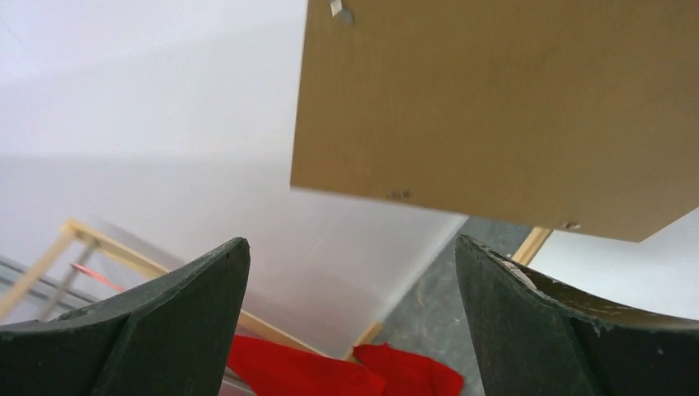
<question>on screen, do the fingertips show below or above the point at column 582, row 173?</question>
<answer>below</answer>
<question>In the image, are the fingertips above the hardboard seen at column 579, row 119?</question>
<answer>no</answer>
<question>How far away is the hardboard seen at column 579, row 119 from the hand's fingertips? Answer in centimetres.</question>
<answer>23.4</answer>
